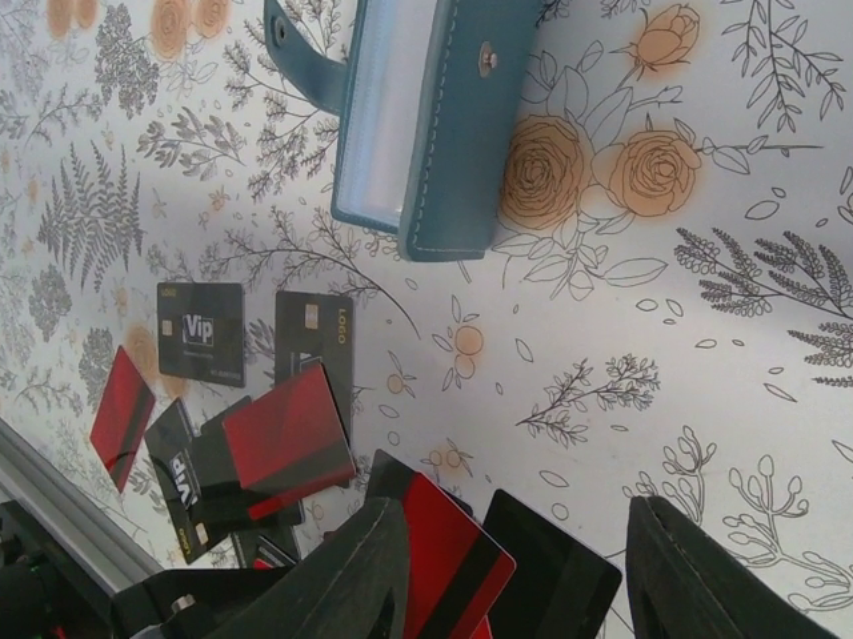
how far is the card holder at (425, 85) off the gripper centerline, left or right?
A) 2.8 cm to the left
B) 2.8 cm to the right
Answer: A)
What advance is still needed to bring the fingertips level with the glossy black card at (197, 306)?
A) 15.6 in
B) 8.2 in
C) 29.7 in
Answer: B)
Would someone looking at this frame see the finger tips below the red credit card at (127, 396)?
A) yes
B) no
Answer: A)
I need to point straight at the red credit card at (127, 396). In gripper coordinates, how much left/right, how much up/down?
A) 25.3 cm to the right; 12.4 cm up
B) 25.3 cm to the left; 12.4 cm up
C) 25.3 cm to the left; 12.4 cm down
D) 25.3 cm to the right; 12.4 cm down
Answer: C)
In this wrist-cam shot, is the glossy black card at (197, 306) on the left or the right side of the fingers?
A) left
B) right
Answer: A)
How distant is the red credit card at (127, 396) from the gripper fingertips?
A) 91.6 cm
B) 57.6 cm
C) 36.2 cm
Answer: C)
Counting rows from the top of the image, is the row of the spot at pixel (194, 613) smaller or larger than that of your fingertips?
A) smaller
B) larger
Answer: B)
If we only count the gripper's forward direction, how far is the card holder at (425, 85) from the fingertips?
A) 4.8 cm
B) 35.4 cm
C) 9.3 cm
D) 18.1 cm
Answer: C)
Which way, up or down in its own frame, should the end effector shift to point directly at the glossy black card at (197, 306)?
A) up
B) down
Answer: B)
